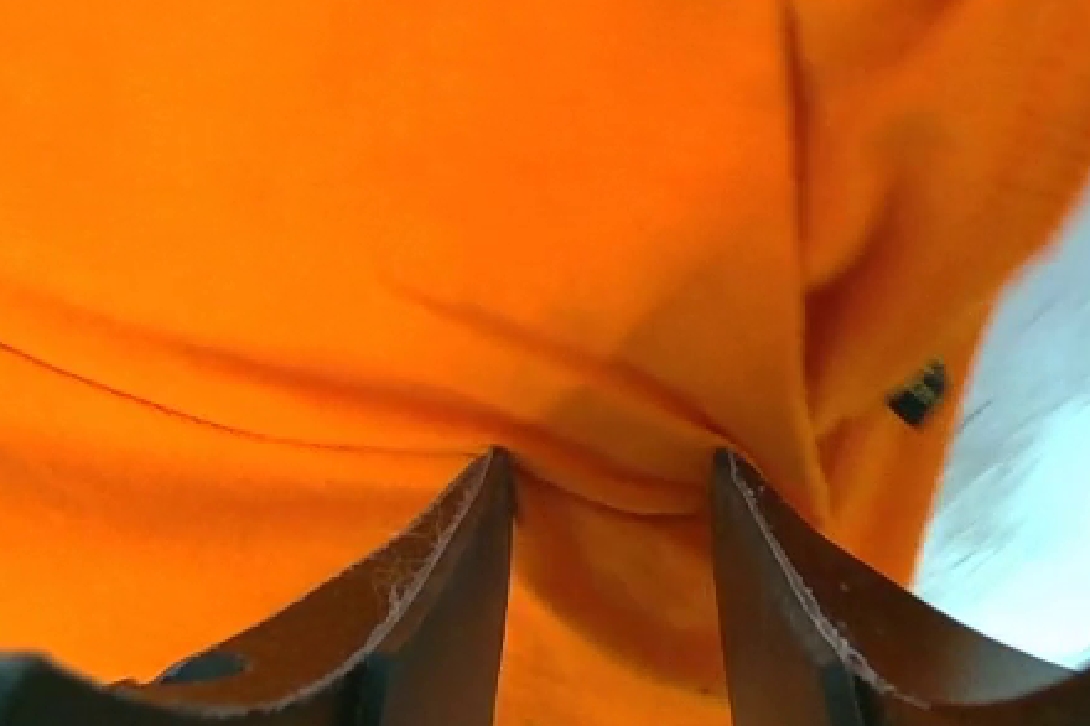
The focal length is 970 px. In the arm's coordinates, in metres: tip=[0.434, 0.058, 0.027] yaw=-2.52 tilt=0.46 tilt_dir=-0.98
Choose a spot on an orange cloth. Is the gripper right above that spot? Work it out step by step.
Orange cloth: at (333, 122)
Where the gripper would land: (609, 470)
Offset right in the picture ≈ -0.038 m
Offset up in the picture ≈ 0.053 m
Picture right, in the arm's axes = (cos(yaw), sin(yaw)) = (cos(-2.52), sin(-2.52)) = (-0.813, -0.582)
Picture up, in the arm's axes = (-sin(yaw), cos(yaw)) = (0.582, -0.813)
Move = offset right · picture right + offset up · picture up = -0.038 · (-0.813, -0.582) + 0.053 · (0.582, -0.813) = (0.062, -0.021) m
Target = tip + move = (0.434, 0.058) + (0.062, -0.021) = (0.496, 0.037) m
Distance to move = √(0.062² + (-0.021)²) = 0.065 m
Lined up (within 0.02 m)? 0.065 ≥ 0.02, so no
